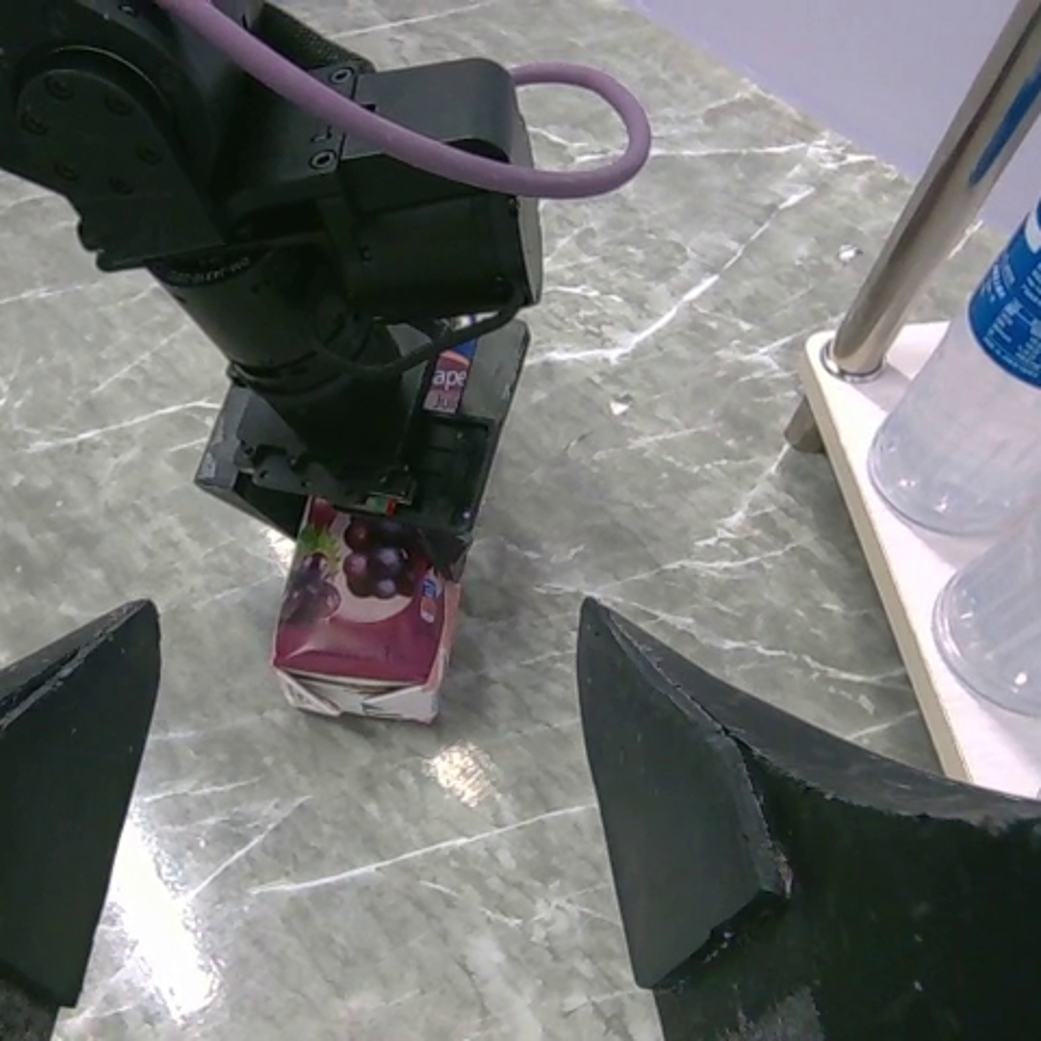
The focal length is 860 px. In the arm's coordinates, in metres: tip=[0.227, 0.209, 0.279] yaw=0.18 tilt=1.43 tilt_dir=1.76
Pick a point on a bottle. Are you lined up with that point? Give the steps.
Bottle: at (972, 443)
Going straight down, the gripper lands at: (436, 874)
Offset right in the image: about 0.218 m
Offset up in the image: about 0.137 m
Image right, in the arm's axes = (cos(yaw), sin(yaw)) = (cos(0.18), sin(0.18)) = (0.984, 0.179)
Image up, in the arm's axes = (-sin(yaw), cos(yaw)) = (-0.179, 0.984)
Move = offset right * image right + offset up * image up = 0.218 * (0.984, 0.179) + 0.137 * (-0.179, 0.984) = (0.190, 0.174) m
New position = tip + move = (0.227, 0.209) + (0.190, 0.174) = (0.417, 0.383) m
Length of the move = sqrt(0.190^2 + 0.174^2) = 0.258 m
Lined up (within 0.02 m)? 0.258 >= 0.02, so no
